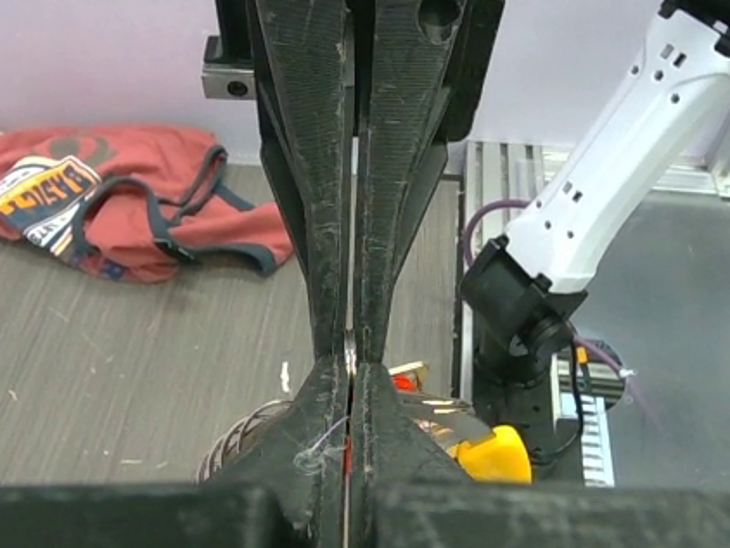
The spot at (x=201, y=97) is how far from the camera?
Looks like 81.0 centimeters.
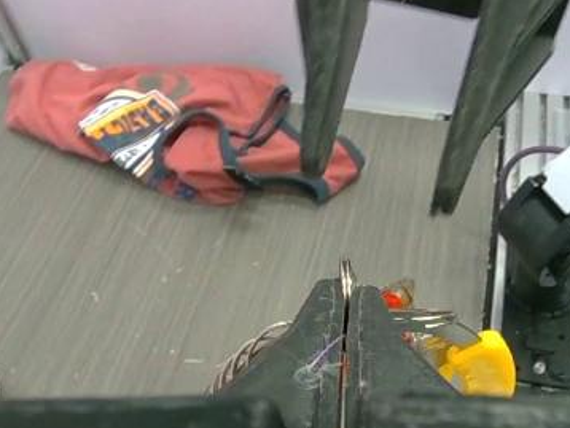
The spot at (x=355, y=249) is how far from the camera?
Looks like 66.7 centimeters.
